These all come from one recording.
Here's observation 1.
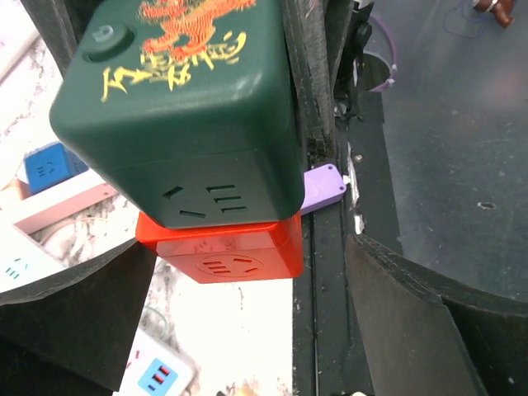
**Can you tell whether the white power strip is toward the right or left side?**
left

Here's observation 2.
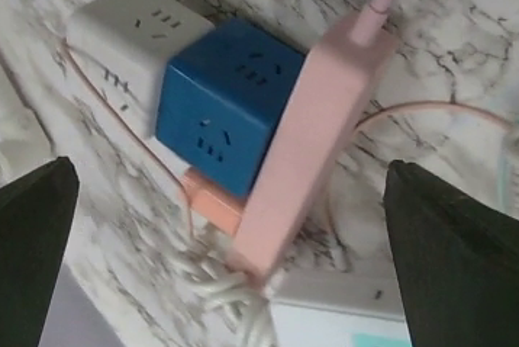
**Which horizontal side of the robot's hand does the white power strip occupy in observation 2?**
right

